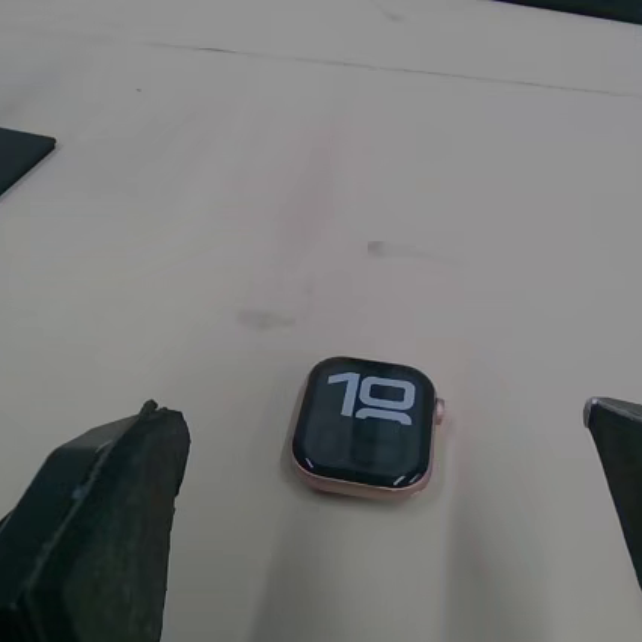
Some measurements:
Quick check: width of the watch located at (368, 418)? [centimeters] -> Approximately 3.3 cm
